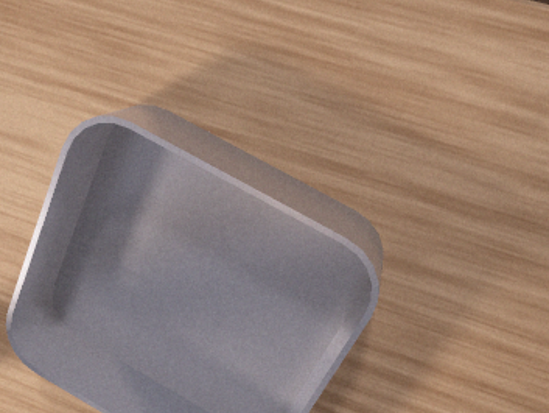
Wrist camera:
What is the depth value of the tray at (192, 289)? 35.7 cm
i need the depth for the point at (496, 16) 29.4 cm
Give the depth of the point at (19, 8) relative to the camera. 33.8 cm
For this image, determine the depth of the point at (268, 374). 36.1 cm
Estimate depth: the point at (221, 64). 32.4 cm
How long would a straight line from the tray at (192, 289) to the point at (465, 398) be? 16.4 cm
